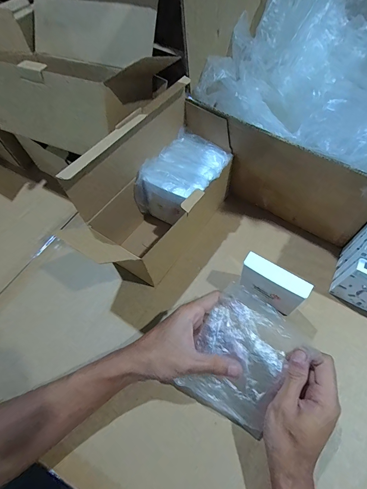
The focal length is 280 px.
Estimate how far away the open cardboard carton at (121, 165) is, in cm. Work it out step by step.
Opposite edges: (185, 77), (150, 285)
Actual size ≈ 29.6 cm
Size in the image = √((185 - 150)² + (285 - 77)²) = 211 px
Depth = focal length · actual size / size in the image = 280 · 29.6 / 211 = 39.3 cm
